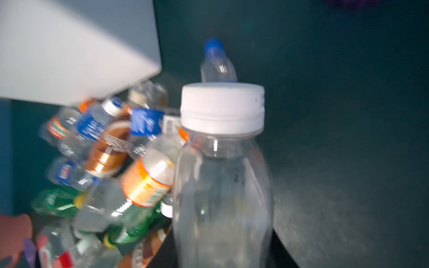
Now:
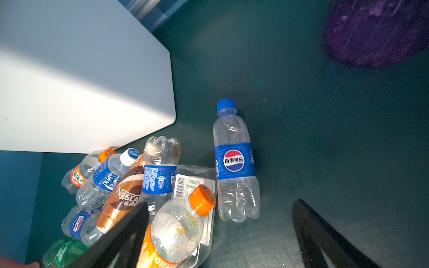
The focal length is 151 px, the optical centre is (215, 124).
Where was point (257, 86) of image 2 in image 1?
[246, 30]
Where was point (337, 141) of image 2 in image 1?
[316, 82]
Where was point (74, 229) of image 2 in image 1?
[63, 177]
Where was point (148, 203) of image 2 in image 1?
[138, 145]
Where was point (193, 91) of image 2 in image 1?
[178, 36]
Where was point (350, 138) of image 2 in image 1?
[327, 78]
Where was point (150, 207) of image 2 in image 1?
[140, 148]
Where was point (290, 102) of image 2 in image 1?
[277, 46]
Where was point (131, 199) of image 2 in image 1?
[121, 145]
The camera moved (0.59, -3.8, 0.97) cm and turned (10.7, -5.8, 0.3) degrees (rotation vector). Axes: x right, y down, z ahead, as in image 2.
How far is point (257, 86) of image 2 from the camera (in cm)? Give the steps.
In image 1: (246, 30)
Lens distortion: small, but non-square pixels can throw off triangulation
Depth ~ 26.0 cm
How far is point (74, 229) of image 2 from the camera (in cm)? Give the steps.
In image 1: (63, 177)
Lens distortion: small, but non-square pixels can throw off triangulation
Depth ~ 30.8 cm
